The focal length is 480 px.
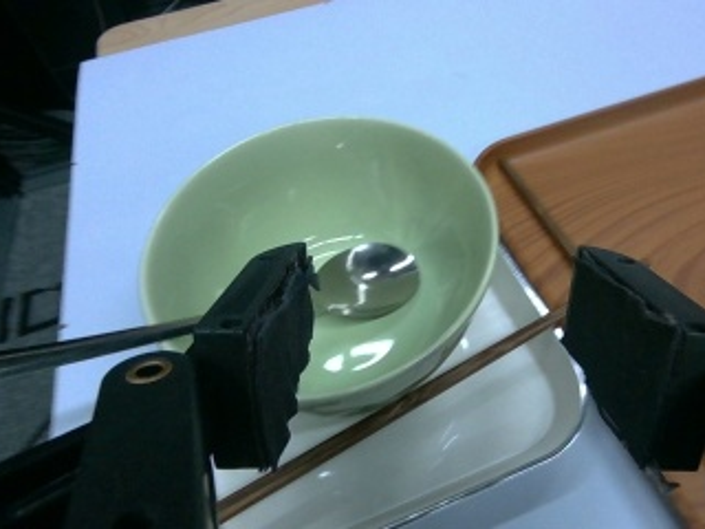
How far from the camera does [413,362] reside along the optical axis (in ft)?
0.43

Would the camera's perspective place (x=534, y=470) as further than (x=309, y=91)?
No

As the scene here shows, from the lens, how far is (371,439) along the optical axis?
0.603 feet

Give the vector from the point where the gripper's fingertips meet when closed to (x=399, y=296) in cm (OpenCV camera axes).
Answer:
(0.0, 0.6, 8.8)

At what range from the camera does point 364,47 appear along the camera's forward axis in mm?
352

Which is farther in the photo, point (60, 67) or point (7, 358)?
point (60, 67)

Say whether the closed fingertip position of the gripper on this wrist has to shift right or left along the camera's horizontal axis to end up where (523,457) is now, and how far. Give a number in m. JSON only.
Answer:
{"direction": "right", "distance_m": 0.042}

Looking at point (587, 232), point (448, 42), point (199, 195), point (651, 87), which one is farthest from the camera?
point (448, 42)

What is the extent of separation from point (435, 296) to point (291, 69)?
226 millimetres

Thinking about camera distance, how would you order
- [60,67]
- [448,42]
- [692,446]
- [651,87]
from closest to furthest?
[692,446] → [651,87] → [448,42] → [60,67]

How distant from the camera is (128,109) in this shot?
0.34 meters

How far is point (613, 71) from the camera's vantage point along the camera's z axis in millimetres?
298

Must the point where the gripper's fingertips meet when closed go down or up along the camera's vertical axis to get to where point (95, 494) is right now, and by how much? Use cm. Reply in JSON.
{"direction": "down", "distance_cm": 1.7}

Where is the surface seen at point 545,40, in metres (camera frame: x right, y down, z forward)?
(0.137, -0.159, 0.327)

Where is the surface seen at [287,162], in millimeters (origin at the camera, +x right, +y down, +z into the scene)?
(-27, -43, 205)

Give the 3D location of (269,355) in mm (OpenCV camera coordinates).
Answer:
(-13, 15, 80)

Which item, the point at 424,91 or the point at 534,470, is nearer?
the point at 534,470

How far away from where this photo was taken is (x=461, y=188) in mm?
177

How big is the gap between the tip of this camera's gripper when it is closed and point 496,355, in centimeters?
9.4

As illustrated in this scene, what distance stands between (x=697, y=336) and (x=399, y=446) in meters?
0.13

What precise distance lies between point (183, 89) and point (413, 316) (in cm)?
25.3

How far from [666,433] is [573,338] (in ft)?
0.09

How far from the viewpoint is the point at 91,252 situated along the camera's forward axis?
0.879 feet

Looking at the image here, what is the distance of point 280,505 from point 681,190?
0.24m

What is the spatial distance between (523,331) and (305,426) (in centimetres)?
9.6

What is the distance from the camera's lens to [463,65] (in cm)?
32.3

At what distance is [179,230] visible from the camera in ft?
0.60
